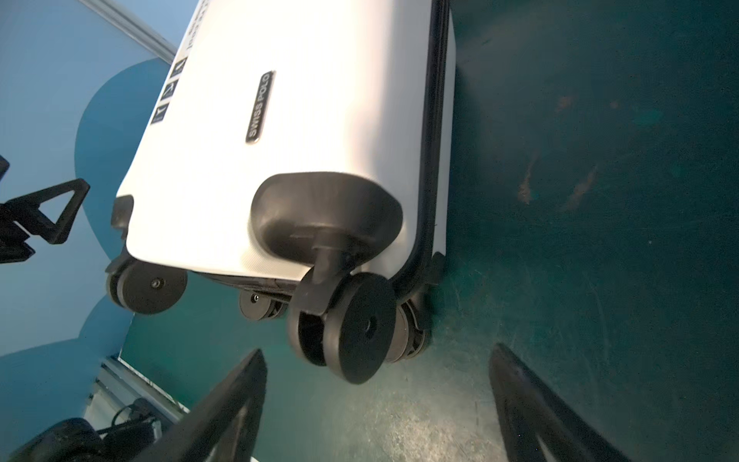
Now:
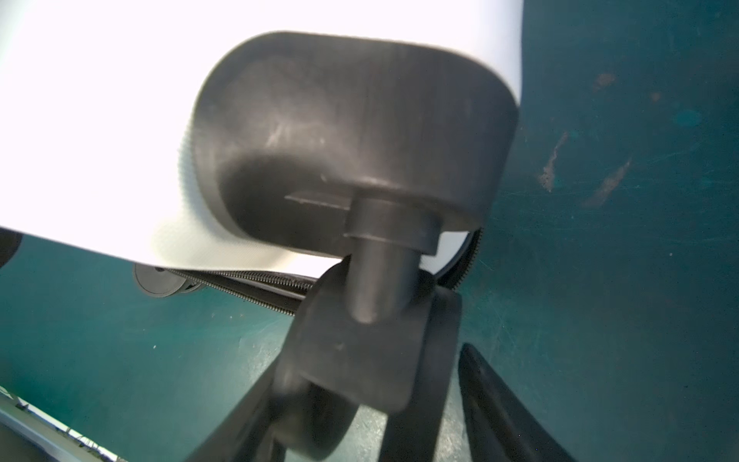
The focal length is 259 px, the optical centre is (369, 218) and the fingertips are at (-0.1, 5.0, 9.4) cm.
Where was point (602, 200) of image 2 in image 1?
[576, 204]
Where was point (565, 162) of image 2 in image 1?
[539, 177]
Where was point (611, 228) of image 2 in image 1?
[587, 227]
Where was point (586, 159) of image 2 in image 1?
[556, 171]
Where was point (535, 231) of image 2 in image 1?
[519, 240]
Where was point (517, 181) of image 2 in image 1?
[497, 200]
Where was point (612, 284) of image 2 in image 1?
[595, 276]
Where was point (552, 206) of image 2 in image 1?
[531, 216]
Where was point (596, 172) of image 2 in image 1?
[568, 180]
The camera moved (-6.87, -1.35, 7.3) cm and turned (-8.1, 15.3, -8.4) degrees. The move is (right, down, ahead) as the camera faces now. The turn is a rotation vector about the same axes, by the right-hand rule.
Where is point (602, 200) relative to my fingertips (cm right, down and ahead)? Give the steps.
Match in image 1: (576, 204)
Lens distortion: small
Without the rotation = (576, 204) rotated by (8.1, -15.3, 8.4) degrees = (484, 193)
Disparity in x = 484 − 602 = -118 px
Pixels from centre = 484 − 369 = 115 px
Depth = (focal length × move right − pixels from centre × move ahead) ÷ disparity = (259 × (-6.87) − 115 × 7.3) ÷ (-118) = (-1779.33 − 839.5) ÷ (-118) = -2618.83 ÷ (-118) = 22.2 cm
Right of the camera ≈ 19.9 cm
Down from the camera ≈ -1.4 cm
From the fingertips = (right, down, depth) − fingertips = (19.9, -1.4, 22.2) − (-0.1, 5.0, 9.4) = (20.0, -6.4, 12.8) cm
If I closed now, would that point be between the fingertips? no
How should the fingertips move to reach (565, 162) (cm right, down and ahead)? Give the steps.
Match in image 1: (539, 177)
Lens distortion: small
Without the rotation = (539, 177) rotated by (8.1, -15.3, 8.4) degrees = (462, 164)
Disparity in x = 462 − 565 = -103 px
Pixels from centre = 462 − 369 = 93 px
Depth = (focal length × move right − pixels from centre × move ahead) ÷ disparity = (259 × (-6.87) − 93 × 7.3) ÷ (-103) = (-1779.33 − 678.9) ÷ (-103) = -2458.23 ÷ (-103) = 23.9 cm
Right of the camera ≈ 18.1 cm
Down from the camera ≈ -4.8 cm
From the fingertips = (right, down, depth) − fingertips = (18.1, -4.8, 23.9) − (-0.1, 5.0, 9.4) = (18.2, -9.8, 14.5) cm
If I closed now, would that point be between the fingertips? no
